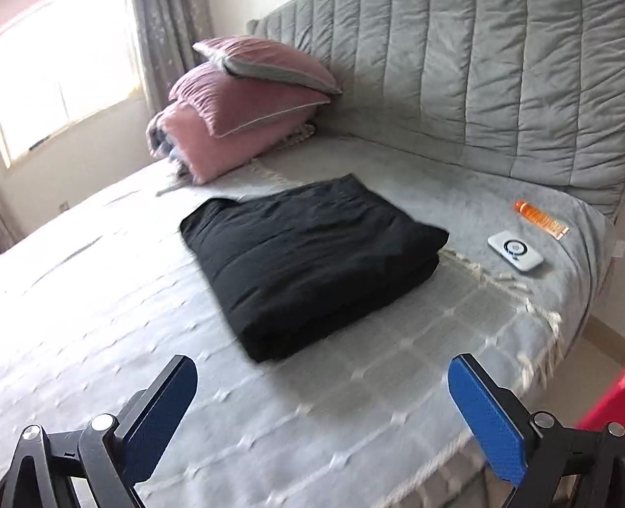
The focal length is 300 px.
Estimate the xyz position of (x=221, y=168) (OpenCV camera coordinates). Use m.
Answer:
(-0.310, -0.293, 0.974)

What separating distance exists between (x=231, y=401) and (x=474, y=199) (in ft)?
1.896

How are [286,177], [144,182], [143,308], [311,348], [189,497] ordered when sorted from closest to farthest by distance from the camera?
[189,497]
[311,348]
[143,308]
[286,177]
[144,182]

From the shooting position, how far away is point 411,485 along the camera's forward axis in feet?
0.672

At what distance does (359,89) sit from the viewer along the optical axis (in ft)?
2.954

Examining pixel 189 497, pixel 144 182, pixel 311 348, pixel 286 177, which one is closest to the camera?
pixel 189 497

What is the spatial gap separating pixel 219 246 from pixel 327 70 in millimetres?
859

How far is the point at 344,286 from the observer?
343mm

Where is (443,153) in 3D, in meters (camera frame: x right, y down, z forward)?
(0.342, -0.268, 0.717)

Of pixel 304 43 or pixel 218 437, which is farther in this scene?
pixel 304 43

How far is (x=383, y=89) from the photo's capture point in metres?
0.817

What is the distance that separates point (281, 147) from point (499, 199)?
0.781 m

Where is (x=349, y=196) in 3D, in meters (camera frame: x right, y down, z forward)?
(0.059, -0.095, 0.492)

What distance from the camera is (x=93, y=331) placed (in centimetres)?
43.8

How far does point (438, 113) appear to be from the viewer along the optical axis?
27.13 inches

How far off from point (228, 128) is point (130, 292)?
580 millimetres

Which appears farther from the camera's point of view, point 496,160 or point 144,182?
point 144,182

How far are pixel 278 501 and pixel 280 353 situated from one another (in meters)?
0.174

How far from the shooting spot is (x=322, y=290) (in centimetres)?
33.7

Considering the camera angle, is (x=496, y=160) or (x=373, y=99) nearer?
(x=496, y=160)

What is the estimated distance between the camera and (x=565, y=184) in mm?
458

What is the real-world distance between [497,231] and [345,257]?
304 mm

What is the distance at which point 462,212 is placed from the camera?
1.761ft
